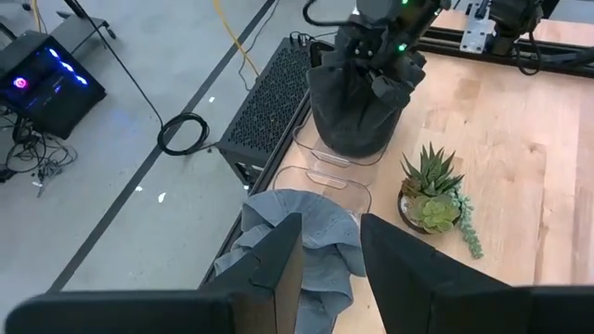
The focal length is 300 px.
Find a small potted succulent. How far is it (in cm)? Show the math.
Position in the image: (436, 209)
Edge pixels: (401, 215), (467, 196)
Size in pixels = √((467 − 401)² + (215 − 196)²) = 69 px
True size ≈ 10.9 cm
Distance from the camera = focal length × true size / size in pixels = 300 × 10.9 / 69 = 47.4 cm
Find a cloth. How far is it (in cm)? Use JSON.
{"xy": [332, 250], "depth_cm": 39.3}
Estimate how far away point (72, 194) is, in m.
1.829
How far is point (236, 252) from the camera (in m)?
0.389
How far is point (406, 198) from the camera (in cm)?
52.0
